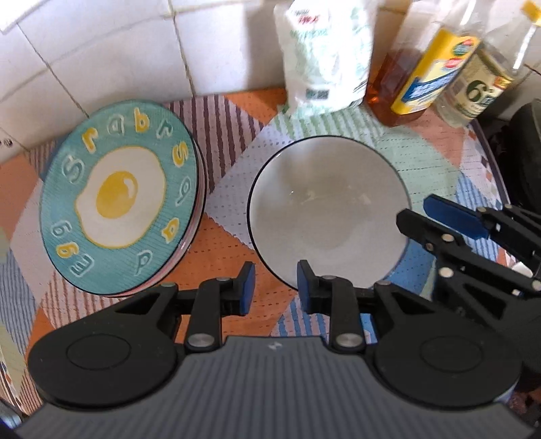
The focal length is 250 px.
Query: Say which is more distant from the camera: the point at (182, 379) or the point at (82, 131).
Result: The point at (82, 131).
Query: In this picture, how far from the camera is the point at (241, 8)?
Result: Approximately 17.8 cm.
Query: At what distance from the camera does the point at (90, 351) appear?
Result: Approximately 4.6 cm.
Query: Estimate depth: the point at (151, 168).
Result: Approximately 23.4 cm.
